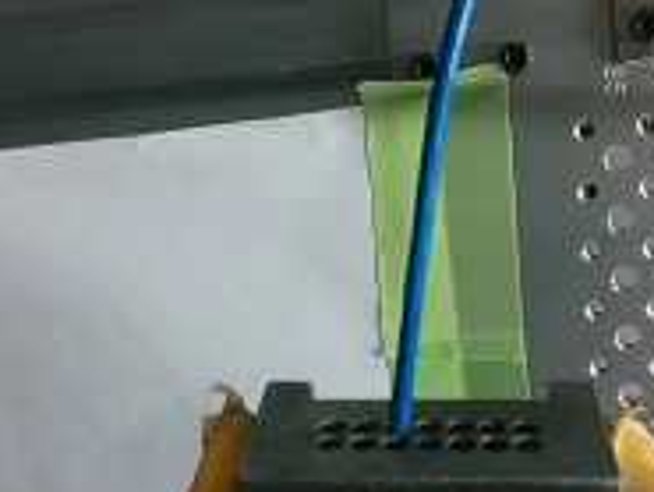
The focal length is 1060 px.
* **real distance the spot at (228, 323) to the spot at (185, 468):** 6cm
* **distance between the spot at (252, 486) and the spot at (489, 132):** 25cm
* **depth of the spot at (185, 468):** 42cm
* **camera range to the spot at (47, 334):** 42cm
* **proximity winner the spot at (252, 486) vs the spot at (489, 132):** the spot at (252, 486)
* **depth of the spot at (273, 23):** 38cm
* **measured distance the spot at (210, 281) to the spot at (273, 23):** 10cm
